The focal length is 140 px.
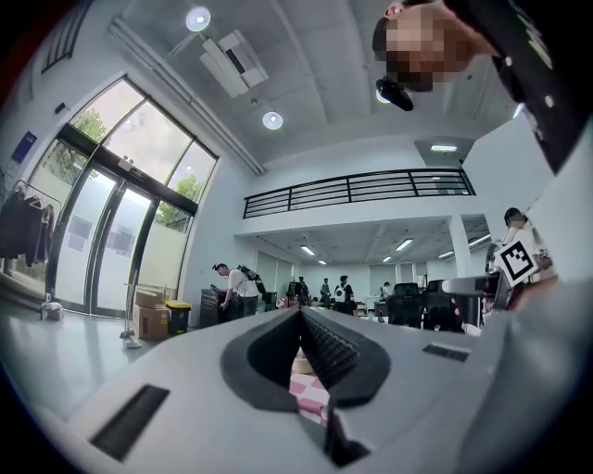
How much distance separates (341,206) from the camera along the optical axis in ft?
9.335

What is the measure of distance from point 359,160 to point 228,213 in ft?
12.746

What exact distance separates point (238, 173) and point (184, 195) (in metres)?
1.888

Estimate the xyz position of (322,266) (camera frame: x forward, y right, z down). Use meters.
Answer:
(6.755, 1.264, 1.389)

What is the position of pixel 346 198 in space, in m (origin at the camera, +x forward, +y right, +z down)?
(3.088, 1.136, -0.927)

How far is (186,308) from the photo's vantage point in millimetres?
1951

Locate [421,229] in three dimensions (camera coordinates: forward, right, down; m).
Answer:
(3.189, 3.504, -0.258)

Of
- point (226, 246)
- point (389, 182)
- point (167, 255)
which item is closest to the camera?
point (167, 255)

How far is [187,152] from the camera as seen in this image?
268.5cm

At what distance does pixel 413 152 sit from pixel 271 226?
4.358 meters

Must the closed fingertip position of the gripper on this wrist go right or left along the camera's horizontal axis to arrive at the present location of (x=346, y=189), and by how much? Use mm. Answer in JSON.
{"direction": "right", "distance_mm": 1159}

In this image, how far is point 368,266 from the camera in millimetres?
5991

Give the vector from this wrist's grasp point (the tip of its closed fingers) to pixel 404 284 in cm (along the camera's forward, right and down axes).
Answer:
(130.2, 129.7, 51.5)

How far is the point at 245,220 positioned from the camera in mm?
3815

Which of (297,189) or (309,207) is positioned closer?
(309,207)

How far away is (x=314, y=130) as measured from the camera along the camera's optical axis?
4.070 metres

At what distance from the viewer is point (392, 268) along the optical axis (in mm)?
5632

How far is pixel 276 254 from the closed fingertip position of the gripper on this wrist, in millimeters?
5961

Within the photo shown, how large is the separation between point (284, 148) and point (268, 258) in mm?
4242

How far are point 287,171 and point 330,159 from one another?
52.84 inches

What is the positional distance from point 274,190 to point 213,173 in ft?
5.901

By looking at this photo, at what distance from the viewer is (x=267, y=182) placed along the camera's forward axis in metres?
4.306

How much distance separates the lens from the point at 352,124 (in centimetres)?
361.0

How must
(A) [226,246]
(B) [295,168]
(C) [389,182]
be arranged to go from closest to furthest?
(C) [389,182] → (A) [226,246] → (B) [295,168]

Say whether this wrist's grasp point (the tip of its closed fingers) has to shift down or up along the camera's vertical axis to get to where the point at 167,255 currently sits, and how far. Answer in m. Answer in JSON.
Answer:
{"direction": "down", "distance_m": 0.304}

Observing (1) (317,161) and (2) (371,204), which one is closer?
(2) (371,204)
